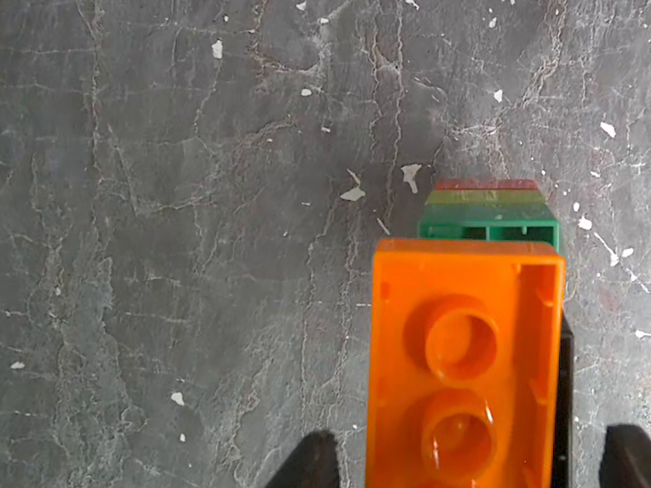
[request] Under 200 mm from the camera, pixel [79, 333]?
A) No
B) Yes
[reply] A
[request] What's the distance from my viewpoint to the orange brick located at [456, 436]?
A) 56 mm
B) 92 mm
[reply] B
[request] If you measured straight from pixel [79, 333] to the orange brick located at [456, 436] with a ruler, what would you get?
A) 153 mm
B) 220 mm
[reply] B
